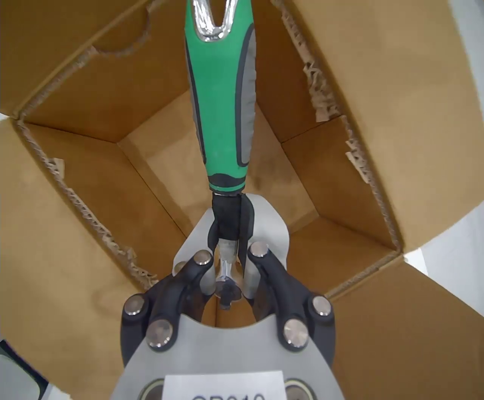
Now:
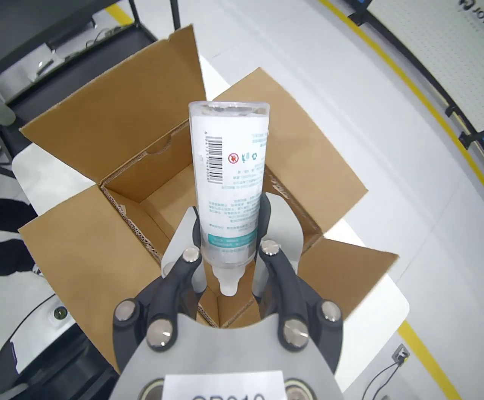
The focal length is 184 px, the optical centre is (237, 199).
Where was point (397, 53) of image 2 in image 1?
out of view
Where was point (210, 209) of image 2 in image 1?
moved
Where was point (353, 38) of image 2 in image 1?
out of view
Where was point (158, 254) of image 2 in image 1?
[125, 253]
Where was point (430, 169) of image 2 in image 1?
out of view
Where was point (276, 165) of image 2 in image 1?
[367, 113]
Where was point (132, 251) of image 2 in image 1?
[78, 246]
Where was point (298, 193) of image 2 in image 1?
[389, 177]
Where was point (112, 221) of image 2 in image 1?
[39, 191]
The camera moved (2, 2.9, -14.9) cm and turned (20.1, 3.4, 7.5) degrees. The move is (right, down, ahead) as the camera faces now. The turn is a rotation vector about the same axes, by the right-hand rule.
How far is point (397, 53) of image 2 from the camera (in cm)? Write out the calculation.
In image 1: out of view, so can't triangulate
Depth by eye ≈ 157.8 cm
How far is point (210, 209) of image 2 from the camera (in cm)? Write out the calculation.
In image 1: it moved, so can't triangulate
Depth by eye ≈ 10.2 cm
